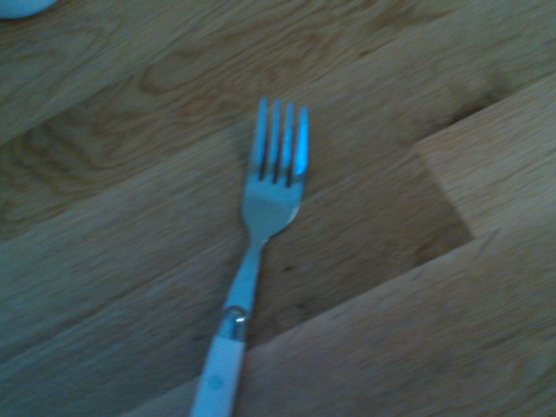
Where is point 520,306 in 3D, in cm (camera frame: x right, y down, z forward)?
(9.9, 4.2, 21.7)

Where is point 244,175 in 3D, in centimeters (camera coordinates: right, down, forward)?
(-1.7, -1.4, 25.1)

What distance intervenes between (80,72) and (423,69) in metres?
0.175

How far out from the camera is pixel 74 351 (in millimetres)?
248

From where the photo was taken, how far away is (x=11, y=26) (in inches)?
11.60

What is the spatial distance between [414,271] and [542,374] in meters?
0.062

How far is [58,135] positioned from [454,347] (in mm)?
216

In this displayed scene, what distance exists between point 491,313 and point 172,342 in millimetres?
139

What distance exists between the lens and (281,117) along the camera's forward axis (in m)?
0.254

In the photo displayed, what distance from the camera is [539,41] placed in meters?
0.239

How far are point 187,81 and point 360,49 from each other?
0.286ft

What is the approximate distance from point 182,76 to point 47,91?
75 millimetres

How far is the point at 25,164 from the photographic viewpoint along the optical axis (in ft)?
0.899

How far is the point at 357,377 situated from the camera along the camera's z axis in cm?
22.3

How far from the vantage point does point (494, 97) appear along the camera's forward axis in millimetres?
237

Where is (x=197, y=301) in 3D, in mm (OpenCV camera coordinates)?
(-37, 45, 242)

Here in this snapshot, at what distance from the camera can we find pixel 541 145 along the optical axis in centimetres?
22.9

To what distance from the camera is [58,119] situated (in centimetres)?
27.6
